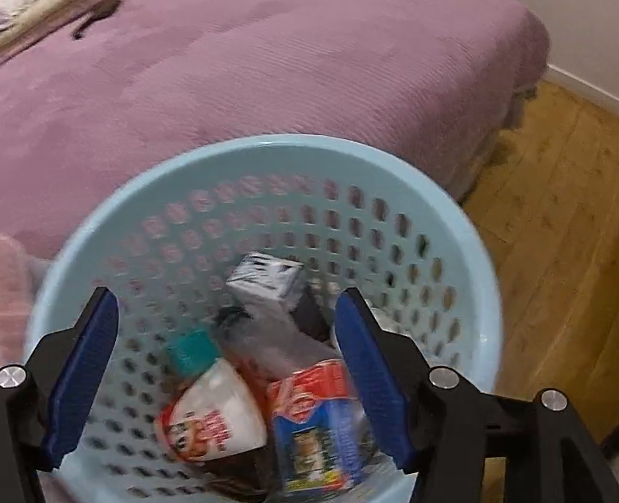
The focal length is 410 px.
pixel (255, 338) observed depth:
14.0 inches
estimated 3D distance, pixel (277, 474) to pixel (235, 435):
1.7 inches
distance camera to pixel (14, 59):
40.3 inches
